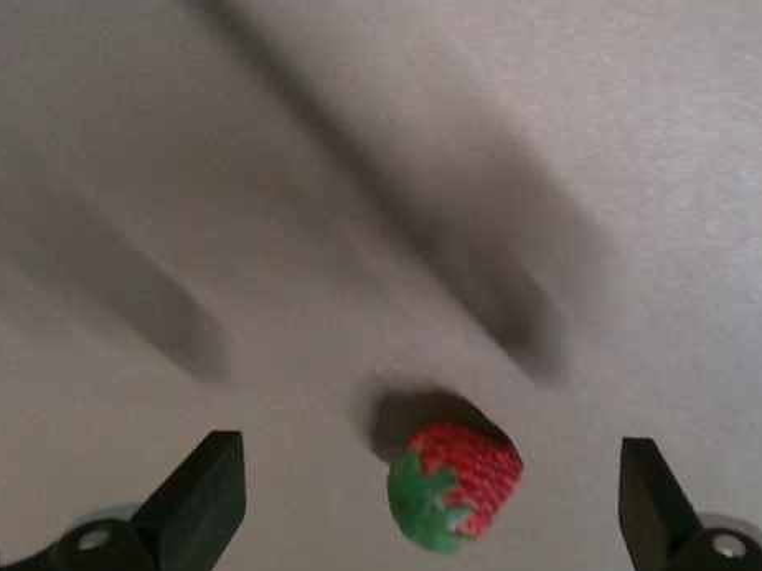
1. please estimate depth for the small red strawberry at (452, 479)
16.5 cm.
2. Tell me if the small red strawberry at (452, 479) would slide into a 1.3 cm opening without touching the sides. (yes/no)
No.
